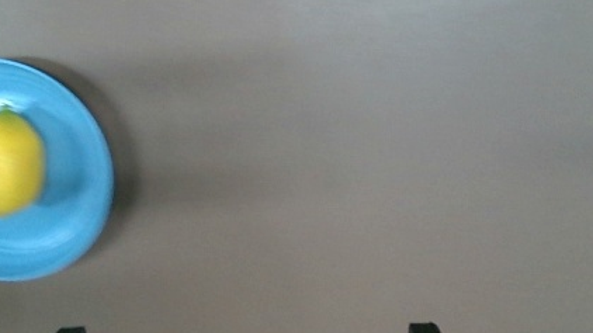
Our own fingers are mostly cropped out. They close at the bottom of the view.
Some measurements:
How long is a straight line from the fingertips to the blue plate @ (63, 215) (cm)? A rough figure will do.
37 centimeters, roughly.
